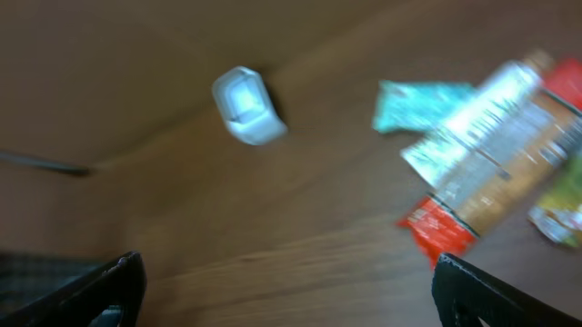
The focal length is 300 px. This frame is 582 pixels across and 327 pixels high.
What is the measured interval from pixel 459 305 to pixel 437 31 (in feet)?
1.73

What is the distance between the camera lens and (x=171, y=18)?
505 millimetres

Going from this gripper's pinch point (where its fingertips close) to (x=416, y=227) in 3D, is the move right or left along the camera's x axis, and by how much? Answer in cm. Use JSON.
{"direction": "right", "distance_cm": 16.7}

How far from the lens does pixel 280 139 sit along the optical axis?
595mm

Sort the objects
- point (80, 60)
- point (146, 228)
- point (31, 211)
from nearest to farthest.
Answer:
1. point (80, 60)
2. point (146, 228)
3. point (31, 211)

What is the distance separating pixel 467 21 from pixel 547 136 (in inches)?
9.29

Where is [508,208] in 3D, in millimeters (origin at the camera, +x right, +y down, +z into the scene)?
(275, 58, 364)

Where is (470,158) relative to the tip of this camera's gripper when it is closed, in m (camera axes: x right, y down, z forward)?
(0.232, -0.039, 0.277)

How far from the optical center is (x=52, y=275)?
23.01 inches

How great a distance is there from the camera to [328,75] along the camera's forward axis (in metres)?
0.58

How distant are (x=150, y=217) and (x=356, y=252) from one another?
0.53m

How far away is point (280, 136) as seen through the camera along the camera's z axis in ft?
1.96

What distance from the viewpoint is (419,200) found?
1.423 feet

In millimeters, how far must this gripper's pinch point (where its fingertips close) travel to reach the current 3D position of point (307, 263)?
423

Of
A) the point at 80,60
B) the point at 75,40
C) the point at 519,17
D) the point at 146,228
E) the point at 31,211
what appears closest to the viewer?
the point at 519,17

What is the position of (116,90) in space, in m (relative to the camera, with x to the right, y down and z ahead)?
(-0.375, -0.157, 0.641)

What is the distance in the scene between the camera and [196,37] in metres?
0.55

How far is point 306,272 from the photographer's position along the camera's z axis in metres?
0.49

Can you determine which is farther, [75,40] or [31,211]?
[31,211]

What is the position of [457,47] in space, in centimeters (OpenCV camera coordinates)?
(27.1, -18.3, 46.6)

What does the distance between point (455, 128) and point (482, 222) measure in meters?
0.13

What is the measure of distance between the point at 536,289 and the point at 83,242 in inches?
40.66

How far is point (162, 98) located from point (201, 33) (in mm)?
217

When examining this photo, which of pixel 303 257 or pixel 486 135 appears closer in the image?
pixel 486 135

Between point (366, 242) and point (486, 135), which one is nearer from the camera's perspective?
point (486, 135)

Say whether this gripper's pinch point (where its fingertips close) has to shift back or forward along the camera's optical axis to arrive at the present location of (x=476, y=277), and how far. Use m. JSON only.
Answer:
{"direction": "back", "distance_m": 0.020}

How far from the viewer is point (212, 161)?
67.5 centimetres
